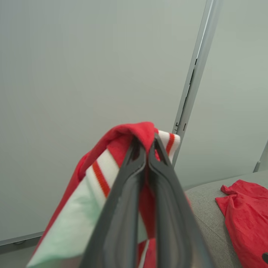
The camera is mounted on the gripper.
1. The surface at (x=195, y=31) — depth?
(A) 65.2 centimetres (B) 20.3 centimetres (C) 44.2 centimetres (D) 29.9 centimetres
A
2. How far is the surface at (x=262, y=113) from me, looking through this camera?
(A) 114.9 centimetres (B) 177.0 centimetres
A
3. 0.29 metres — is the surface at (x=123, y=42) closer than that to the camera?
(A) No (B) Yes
A
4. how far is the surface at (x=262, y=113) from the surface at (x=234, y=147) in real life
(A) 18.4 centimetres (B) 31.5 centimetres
B
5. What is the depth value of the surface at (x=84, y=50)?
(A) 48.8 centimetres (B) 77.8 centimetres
A
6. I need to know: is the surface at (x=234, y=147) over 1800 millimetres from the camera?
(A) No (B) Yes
A
